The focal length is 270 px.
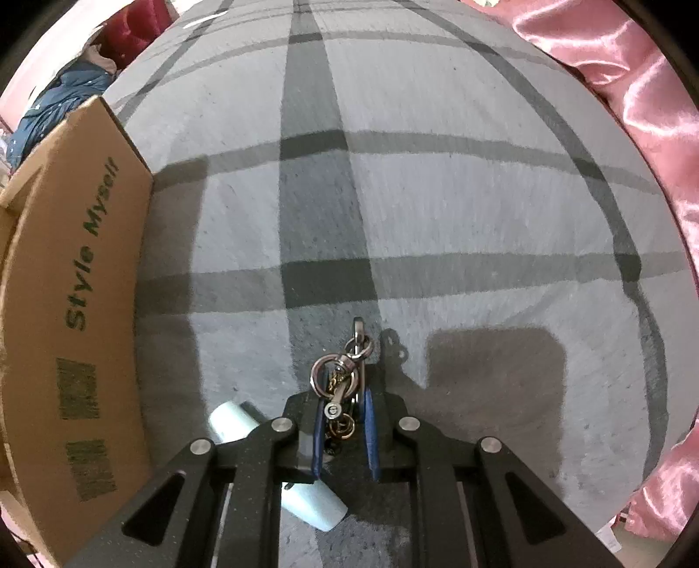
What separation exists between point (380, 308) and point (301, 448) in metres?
0.098

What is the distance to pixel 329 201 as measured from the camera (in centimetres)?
17.1

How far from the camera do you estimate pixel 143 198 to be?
17.2 centimetres

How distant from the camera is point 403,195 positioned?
17.1 centimetres

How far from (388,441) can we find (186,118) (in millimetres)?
347

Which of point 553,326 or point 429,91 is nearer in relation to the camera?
point 553,326

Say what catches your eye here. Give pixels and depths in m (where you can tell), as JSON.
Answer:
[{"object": "pale blue tube", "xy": [313, 505], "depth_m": 0.104}, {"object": "keychain", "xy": [343, 372]}]

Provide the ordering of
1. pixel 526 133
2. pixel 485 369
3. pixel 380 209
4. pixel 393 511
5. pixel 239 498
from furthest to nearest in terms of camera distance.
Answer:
pixel 526 133 → pixel 380 209 → pixel 485 369 → pixel 393 511 → pixel 239 498

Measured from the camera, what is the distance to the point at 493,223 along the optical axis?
165 millimetres

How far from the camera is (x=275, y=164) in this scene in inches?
7.18

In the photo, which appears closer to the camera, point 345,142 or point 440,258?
point 440,258

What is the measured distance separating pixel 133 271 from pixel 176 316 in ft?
0.198

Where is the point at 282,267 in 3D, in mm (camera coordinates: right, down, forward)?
(-38, -22, 161)

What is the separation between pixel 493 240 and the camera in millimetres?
162

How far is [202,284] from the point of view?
159mm

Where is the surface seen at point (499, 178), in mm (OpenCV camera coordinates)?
(126, -103, 176)

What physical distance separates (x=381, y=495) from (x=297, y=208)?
0.609 feet

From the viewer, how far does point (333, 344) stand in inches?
5.89
